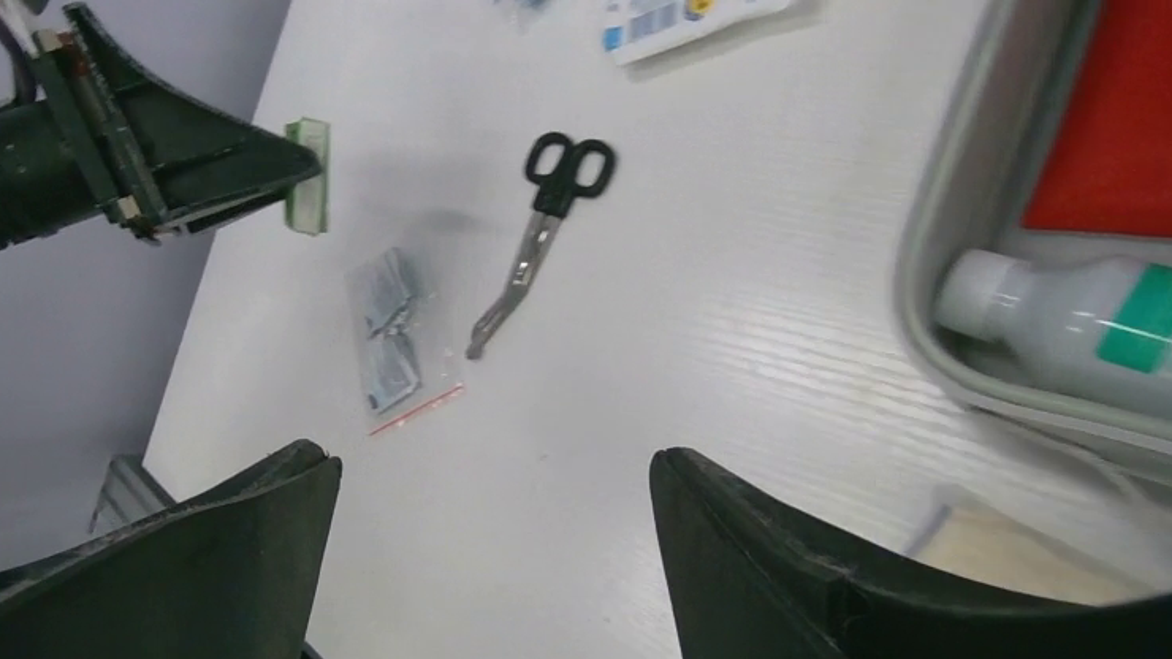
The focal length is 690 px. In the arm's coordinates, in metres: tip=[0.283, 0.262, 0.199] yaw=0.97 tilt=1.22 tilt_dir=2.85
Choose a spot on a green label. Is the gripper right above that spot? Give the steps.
Green label: pixel (1139, 333)
Spot straight below the gripper: (781, 499)
Offset right in the picture ≈ 0.120 m
Offset up in the picture ≈ 0.041 m
Picture right, in the arm's axes = (cos(yaw), sin(yaw)) = (cos(0.97), sin(0.97)) = (0.565, 0.825)
Picture up, in the arm's axes = (-sin(yaw), cos(yaw)) = (-0.825, 0.565)
Move = offset right × picture right + offset up × picture up = 0.120 × (0.565, 0.825) + 0.041 × (-0.825, 0.565) = (0.034, 0.122) m
Goal = tip + move = (0.283, 0.262) + (0.034, 0.122) = (0.317, 0.384) m
Distance to move = √(0.034² + 0.122²) = 0.127 m
Lined up (within 0.02 m)? 0.127 ≥ 0.02, so no
